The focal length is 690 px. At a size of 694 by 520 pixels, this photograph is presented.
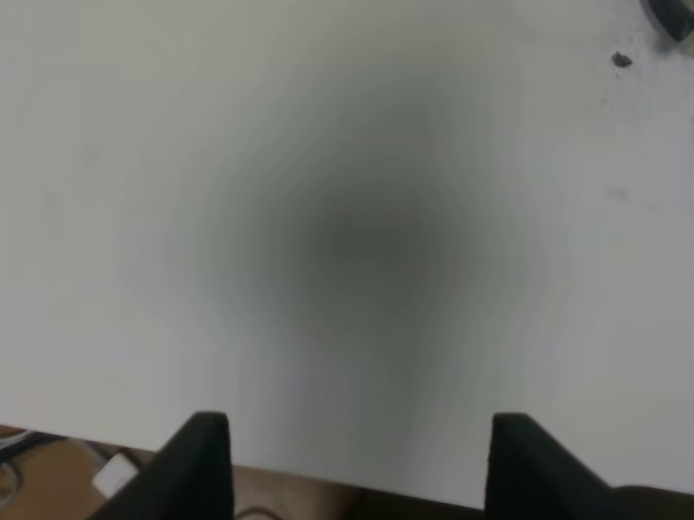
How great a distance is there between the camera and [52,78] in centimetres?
36.4

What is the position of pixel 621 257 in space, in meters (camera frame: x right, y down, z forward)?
(0.145, -0.001, 0.370)

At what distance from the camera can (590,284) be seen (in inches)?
14.38

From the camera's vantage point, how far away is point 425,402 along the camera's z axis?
34.6cm

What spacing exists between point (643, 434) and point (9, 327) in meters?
0.317

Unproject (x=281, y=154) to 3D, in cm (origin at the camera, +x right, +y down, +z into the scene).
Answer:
(-3.5, -5.6, 36.5)

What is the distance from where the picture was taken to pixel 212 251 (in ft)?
1.155

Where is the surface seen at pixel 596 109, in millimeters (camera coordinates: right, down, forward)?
(136, -82, 384)

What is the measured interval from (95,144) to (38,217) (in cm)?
4.6

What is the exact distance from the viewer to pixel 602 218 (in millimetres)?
373

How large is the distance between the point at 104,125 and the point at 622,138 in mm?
276

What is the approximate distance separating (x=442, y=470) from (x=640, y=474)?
3.95 inches

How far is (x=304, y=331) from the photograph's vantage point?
1.141ft

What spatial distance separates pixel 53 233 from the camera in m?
0.348

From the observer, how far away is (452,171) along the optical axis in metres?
0.372

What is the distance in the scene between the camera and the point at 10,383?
331 mm

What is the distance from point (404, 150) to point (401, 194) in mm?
24
